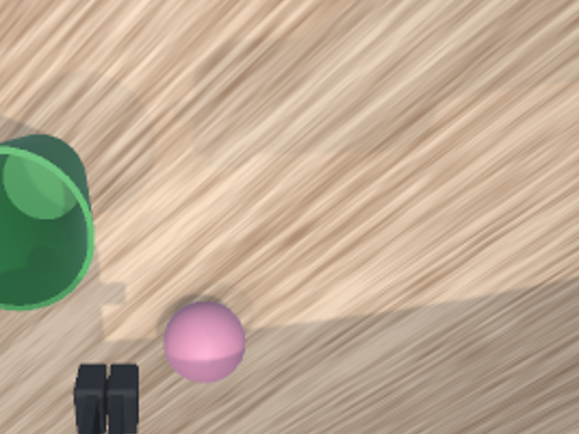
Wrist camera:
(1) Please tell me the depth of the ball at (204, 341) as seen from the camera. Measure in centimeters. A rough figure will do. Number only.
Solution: 32
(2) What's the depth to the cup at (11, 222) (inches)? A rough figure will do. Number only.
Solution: 11
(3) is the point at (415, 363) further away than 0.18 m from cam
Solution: yes
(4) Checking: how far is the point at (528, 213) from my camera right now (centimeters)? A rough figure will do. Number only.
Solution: 41
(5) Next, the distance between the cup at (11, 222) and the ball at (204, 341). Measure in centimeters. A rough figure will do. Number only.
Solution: 14
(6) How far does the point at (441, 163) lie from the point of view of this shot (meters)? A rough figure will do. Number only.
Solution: 0.38
